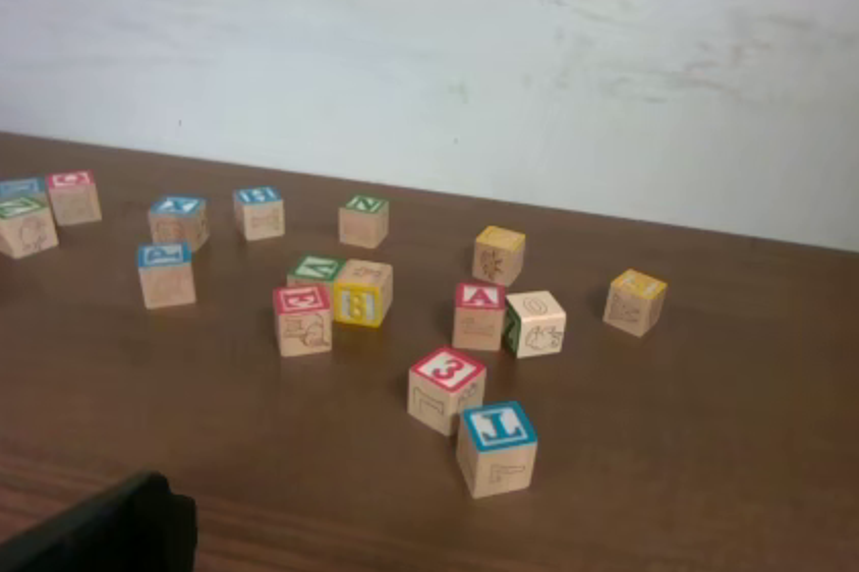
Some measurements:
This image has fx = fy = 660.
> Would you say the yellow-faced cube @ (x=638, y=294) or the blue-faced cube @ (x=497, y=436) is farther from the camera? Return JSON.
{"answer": "yellow-faced cube"}
